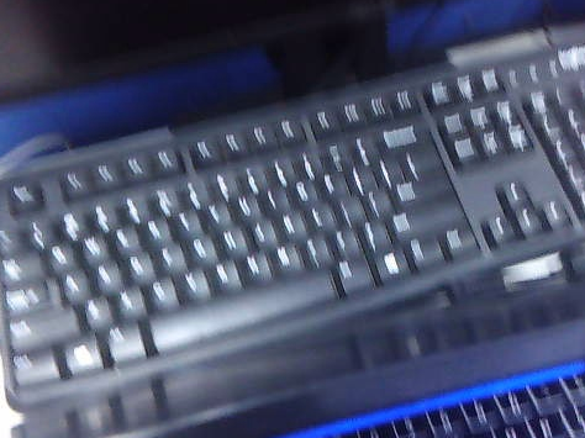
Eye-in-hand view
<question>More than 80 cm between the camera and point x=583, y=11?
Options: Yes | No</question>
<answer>No</answer>
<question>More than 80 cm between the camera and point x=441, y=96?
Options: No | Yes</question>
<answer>No</answer>
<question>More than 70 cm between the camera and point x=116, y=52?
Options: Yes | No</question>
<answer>No</answer>
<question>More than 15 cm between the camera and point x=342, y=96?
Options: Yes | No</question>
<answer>Yes</answer>
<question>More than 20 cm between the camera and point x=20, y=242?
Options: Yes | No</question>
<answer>Yes</answer>
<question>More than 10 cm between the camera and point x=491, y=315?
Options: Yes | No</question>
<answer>Yes</answer>
